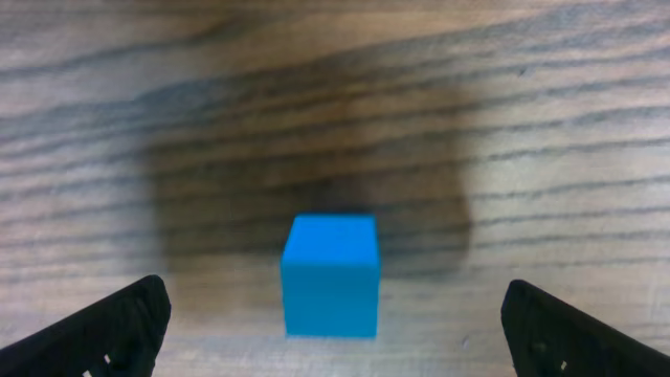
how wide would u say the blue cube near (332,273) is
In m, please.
0.026
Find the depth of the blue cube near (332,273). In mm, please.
89
